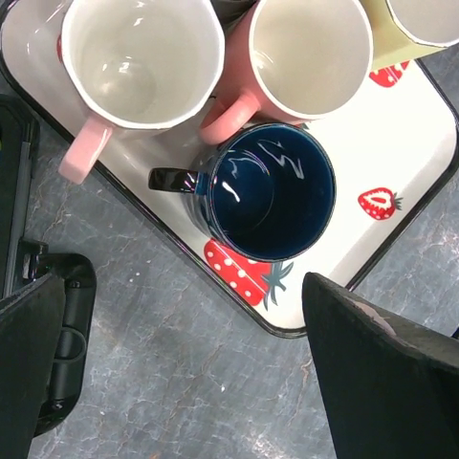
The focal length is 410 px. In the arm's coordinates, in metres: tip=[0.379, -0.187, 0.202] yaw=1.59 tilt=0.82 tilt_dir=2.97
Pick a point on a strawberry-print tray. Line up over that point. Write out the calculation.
Strawberry-print tray: at (435, 114)
Going straight down, the gripper lands at: (134, 235)
Gap right in the image ≈ 0.281 m
Gap up in the image ≈ 0.108 m
Image right, in the arm's axes = (cos(yaw), sin(yaw)) = (cos(1.59), sin(1.59)) = (-0.019, 1.000)
Image up, in the arm's axes = (-sin(yaw), cos(yaw)) = (-1.000, -0.019)
Move = gap right × image right + gap up × image up = 0.281 × (-0.019, 1.000) + 0.108 × (-1.000, -0.019) = (-0.113, 0.279) m
Target = tip + move = (0.379, -0.187) + (-0.113, 0.279) = (0.266, 0.092) m
Length of the move = √((-0.113)² + 0.279²) = 0.301 m
Lined up already (within 0.02 m)? 0.301 ≥ 0.02, so no
